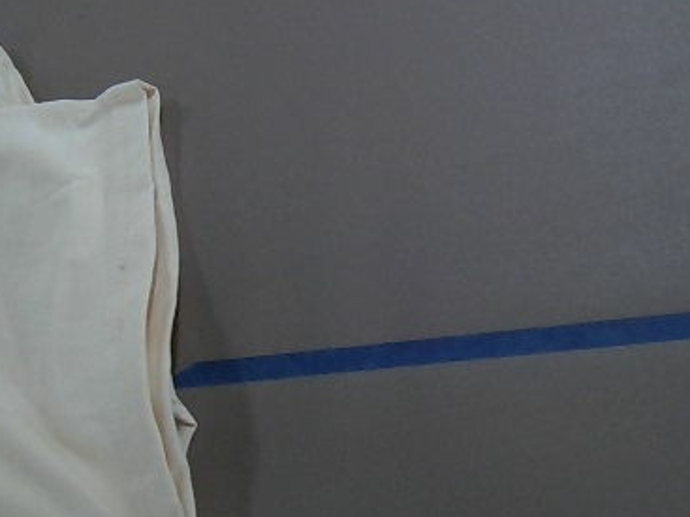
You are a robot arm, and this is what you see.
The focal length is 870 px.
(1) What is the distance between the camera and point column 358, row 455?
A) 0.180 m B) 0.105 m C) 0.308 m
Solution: C
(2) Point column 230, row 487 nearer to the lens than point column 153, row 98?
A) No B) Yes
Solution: B
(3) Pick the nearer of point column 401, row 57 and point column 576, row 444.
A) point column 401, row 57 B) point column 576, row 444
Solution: B
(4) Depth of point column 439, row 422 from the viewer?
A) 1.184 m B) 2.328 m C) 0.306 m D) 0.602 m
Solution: C
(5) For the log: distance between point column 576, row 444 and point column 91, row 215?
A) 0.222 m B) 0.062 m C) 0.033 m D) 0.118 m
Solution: A
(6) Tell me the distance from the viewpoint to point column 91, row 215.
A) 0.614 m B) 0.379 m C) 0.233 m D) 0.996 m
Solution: B
